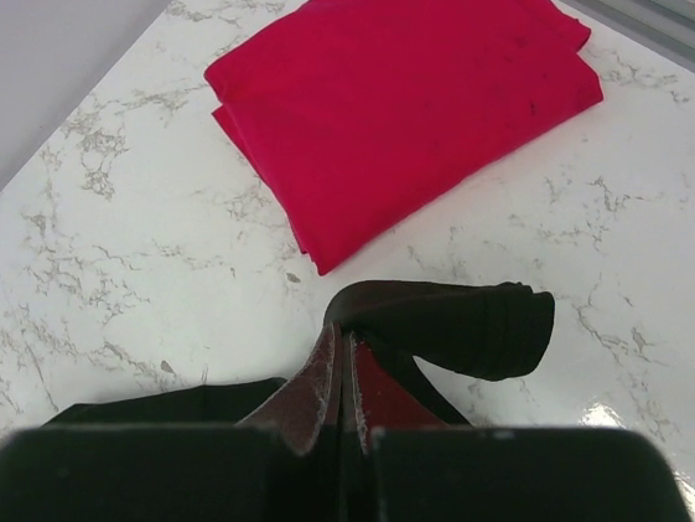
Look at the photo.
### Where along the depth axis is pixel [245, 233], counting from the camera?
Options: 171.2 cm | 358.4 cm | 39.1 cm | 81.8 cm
39.1 cm

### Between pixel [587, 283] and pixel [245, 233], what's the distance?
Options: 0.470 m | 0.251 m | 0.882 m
0.251 m

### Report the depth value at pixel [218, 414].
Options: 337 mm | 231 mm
337 mm

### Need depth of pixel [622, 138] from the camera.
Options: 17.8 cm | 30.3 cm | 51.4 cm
30.3 cm

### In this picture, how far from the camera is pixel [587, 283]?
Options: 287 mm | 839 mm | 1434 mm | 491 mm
287 mm

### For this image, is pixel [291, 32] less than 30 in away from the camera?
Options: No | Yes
Yes

